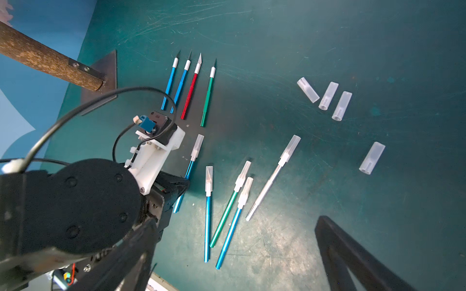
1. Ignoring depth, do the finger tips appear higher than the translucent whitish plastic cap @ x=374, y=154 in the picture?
No
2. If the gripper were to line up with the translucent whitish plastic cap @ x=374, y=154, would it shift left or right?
Right
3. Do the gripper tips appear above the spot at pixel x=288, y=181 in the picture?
No
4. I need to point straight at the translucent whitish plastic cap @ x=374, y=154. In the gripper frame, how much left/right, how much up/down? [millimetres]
187 millimetres right; 29 millimetres down
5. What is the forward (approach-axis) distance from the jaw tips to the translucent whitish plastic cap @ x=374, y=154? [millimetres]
124 millimetres
